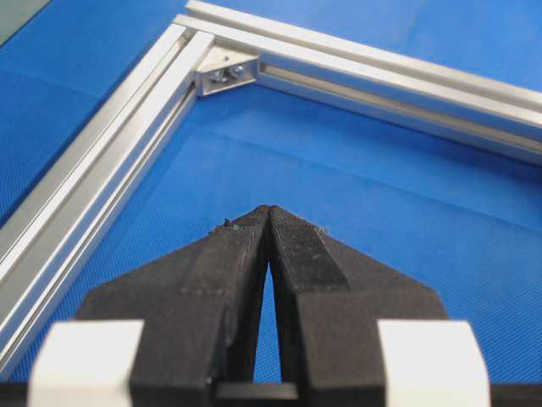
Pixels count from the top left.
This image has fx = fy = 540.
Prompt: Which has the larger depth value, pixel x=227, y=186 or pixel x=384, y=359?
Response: pixel x=227, y=186

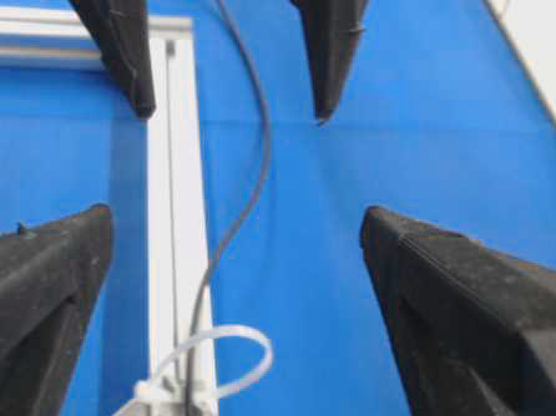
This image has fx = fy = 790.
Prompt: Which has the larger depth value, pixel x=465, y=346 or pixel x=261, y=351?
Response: pixel x=261, y=351

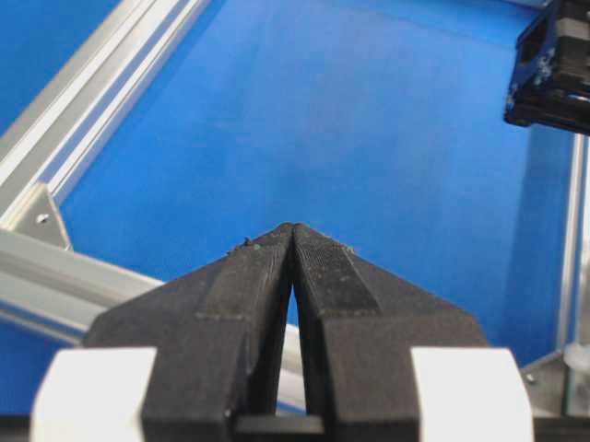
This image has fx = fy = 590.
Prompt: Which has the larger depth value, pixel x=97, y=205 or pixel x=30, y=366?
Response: pixel x=97, y=205

